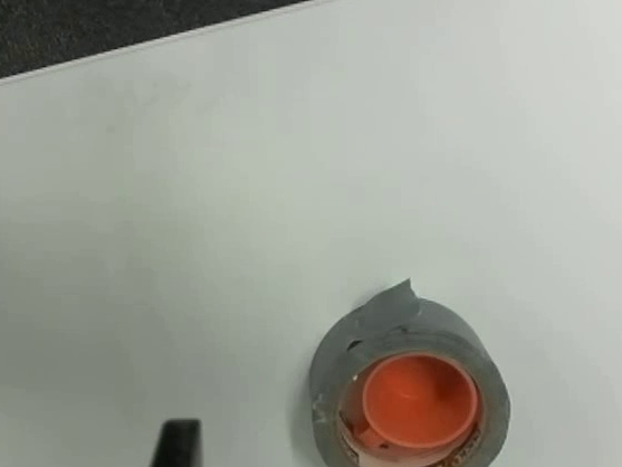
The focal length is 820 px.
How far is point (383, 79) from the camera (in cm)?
41.4
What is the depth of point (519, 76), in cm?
41.2
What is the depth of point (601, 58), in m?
0.408
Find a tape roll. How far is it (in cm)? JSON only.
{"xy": [399, 326], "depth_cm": 41.0}
